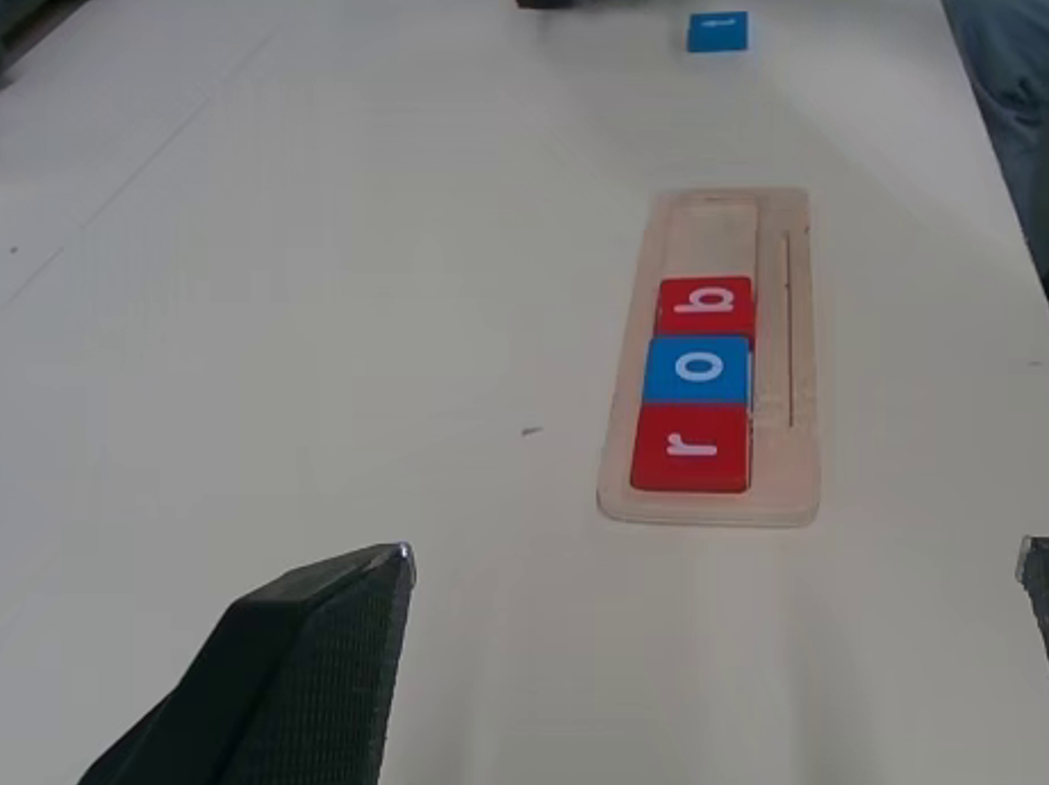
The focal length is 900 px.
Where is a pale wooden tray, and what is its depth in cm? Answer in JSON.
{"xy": [706, 233], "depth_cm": 32.3}
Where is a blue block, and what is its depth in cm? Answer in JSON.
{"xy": [692, 369], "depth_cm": 26.6}
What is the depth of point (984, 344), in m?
0.277
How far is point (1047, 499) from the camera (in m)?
0.234
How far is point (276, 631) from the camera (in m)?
0.073
